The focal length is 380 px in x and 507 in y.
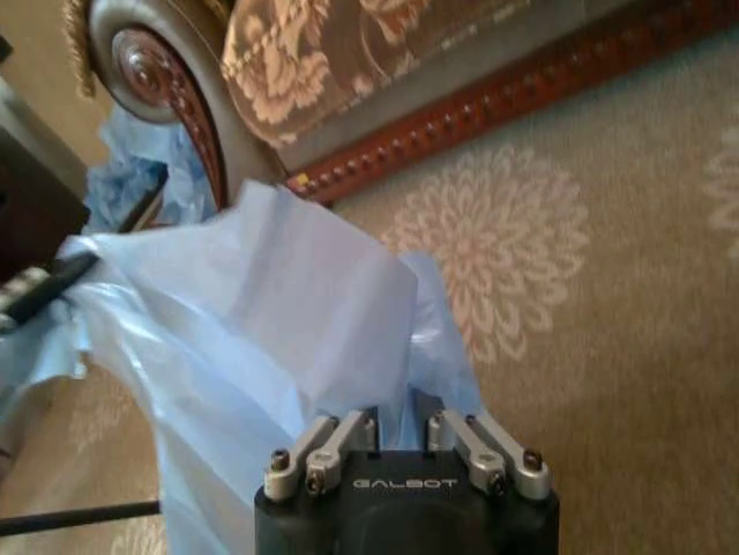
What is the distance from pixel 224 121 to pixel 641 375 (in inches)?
34.30

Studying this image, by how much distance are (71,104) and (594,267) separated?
241.7cm

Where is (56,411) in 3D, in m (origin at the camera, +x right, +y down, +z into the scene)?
(-1.126, 0.337, 1.329)

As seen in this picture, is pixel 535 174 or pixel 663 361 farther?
pixel 535 174

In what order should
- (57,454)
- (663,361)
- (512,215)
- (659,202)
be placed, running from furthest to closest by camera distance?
1. (57,454)
2. (512,215)
3. (659,202)
4. (663,361)

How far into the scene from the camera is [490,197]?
787 mm

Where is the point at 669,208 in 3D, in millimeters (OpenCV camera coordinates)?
(465, -89, 582)

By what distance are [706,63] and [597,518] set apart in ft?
2.094

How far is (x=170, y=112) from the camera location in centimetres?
86.5

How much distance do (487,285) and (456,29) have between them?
0.328m

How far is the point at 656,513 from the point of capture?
0.426 meters

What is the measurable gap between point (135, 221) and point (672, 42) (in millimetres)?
1540

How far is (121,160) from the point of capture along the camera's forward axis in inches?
51.28

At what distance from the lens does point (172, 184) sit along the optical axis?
47.84 inches

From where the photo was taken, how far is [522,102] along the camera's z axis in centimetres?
71.5

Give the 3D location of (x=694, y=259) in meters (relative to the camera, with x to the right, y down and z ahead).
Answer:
(0.460, -0.027, 0.530)

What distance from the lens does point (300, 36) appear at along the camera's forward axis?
652mm

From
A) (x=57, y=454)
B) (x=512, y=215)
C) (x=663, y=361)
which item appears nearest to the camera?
(x=663, y=361)

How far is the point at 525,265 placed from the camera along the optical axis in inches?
26.28

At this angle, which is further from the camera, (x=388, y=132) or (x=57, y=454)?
(x=57, y=454)

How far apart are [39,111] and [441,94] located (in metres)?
2.096

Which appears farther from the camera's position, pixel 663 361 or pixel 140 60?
pixel 140 60

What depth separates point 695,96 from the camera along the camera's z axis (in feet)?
2.119
